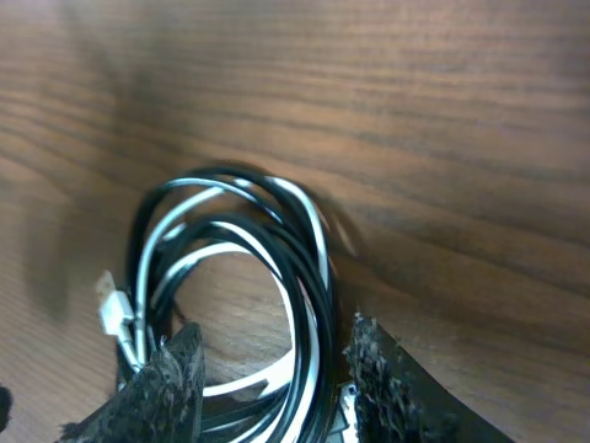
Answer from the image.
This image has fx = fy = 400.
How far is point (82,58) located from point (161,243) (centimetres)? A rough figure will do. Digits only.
16
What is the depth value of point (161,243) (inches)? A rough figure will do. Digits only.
7
